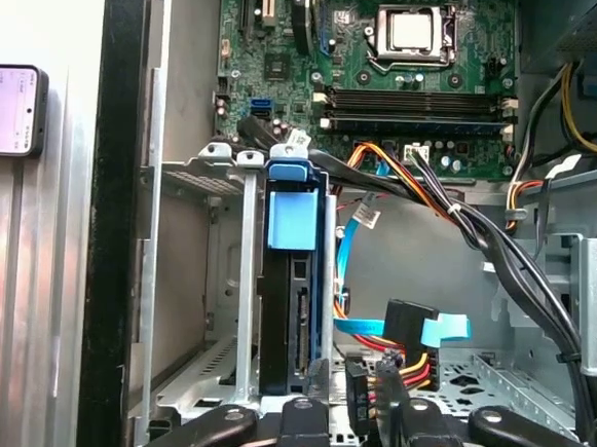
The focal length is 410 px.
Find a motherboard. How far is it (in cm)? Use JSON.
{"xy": [345, 56], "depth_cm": 33.3}
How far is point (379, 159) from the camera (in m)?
0.319
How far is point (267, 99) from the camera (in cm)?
32.4
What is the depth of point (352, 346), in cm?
32.5
